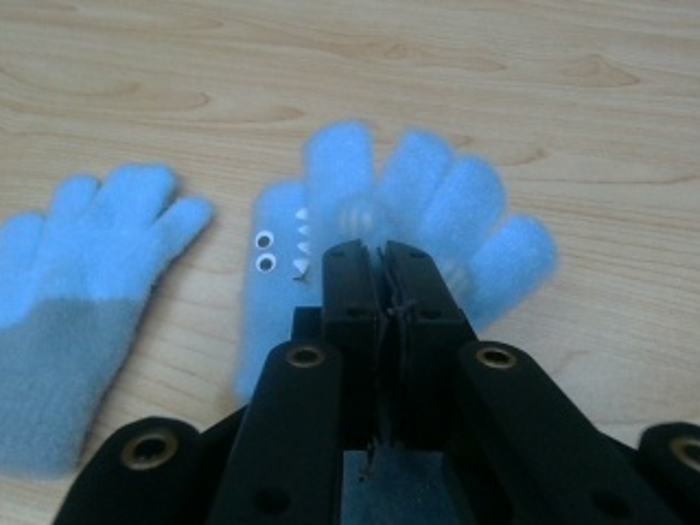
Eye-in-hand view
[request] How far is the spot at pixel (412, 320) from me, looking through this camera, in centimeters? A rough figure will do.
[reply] It's about 8 cm away.
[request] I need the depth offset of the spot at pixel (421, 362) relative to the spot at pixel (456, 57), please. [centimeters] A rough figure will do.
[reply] Just about -18 cm.
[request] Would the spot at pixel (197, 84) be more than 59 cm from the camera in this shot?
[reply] nope
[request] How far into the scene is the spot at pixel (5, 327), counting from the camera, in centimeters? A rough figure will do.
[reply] 17 cm from the camera.
